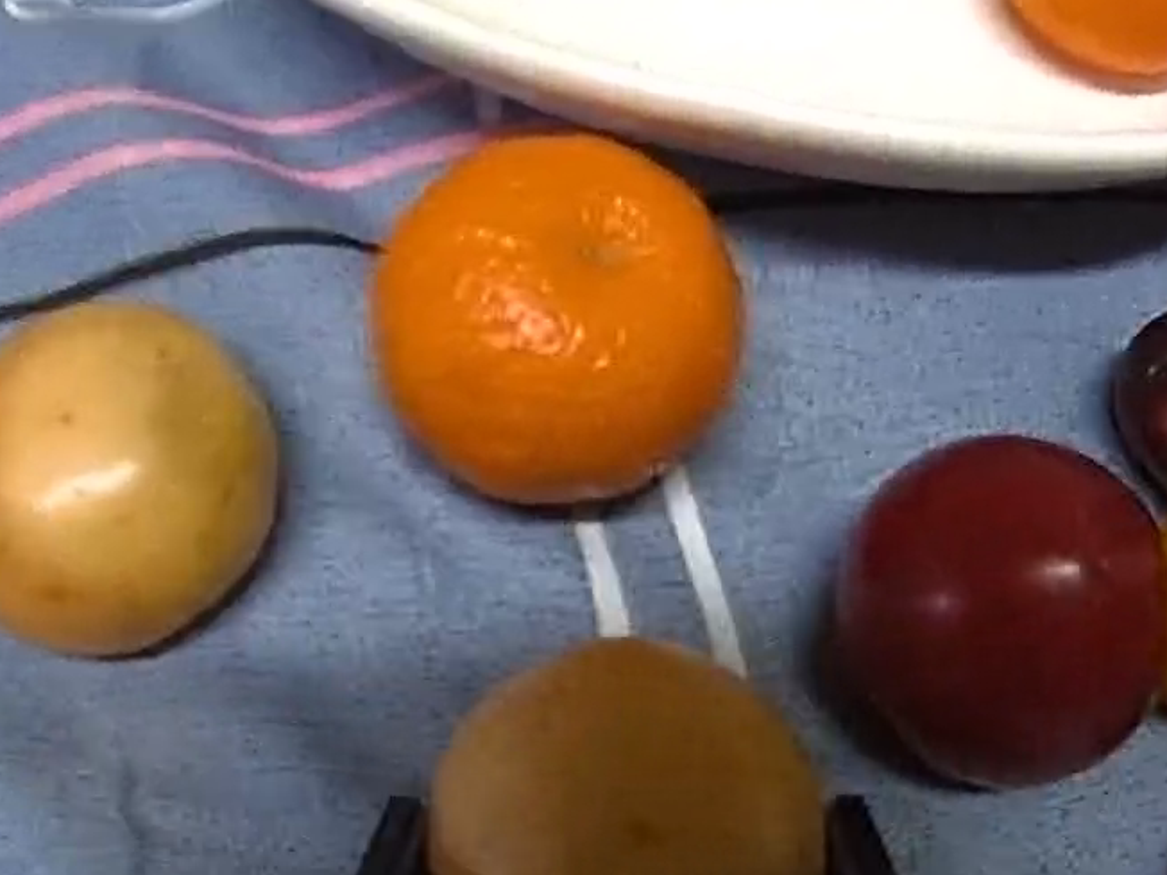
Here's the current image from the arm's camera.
Input: Is the big red plum to the right of the brownish-orange round fruit @ (625, 843) or to the left of it, in the image?
(1) left
(2) right
Output: 2
Input: From what you can see, is the mandarin too wide to fit between fingers opened to 3 centimetres?
(1) No
(2) Yes
Output: 2
Input: To get the brownish-orange round fruit @ (625, 843) onto the tan fruit @ (102, 475), is the required image direction down or up?
(1) up
(2) down
Output: 1
